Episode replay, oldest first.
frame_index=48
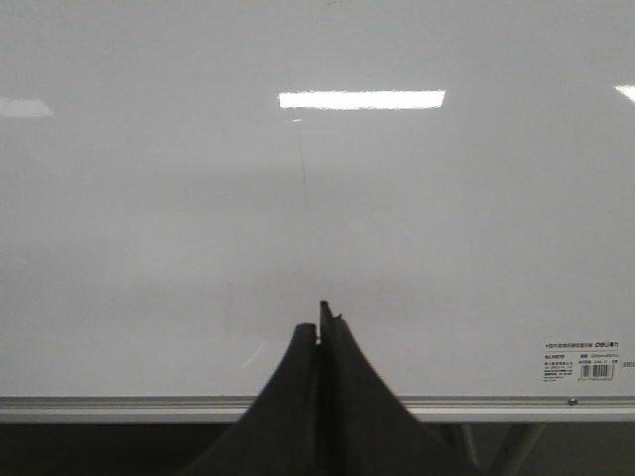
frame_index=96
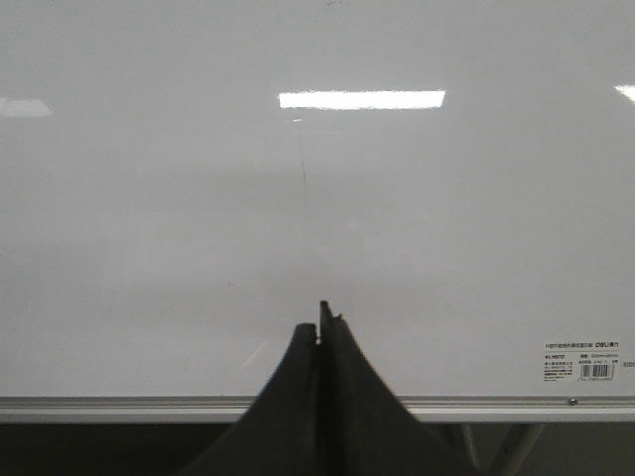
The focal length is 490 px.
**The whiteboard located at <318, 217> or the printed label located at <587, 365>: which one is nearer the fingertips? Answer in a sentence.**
That's the whiteboard.

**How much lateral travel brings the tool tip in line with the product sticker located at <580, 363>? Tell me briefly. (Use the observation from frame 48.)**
About 16.6 cm to the right.

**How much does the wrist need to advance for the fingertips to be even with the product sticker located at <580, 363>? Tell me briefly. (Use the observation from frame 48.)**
About 16.8 cm.

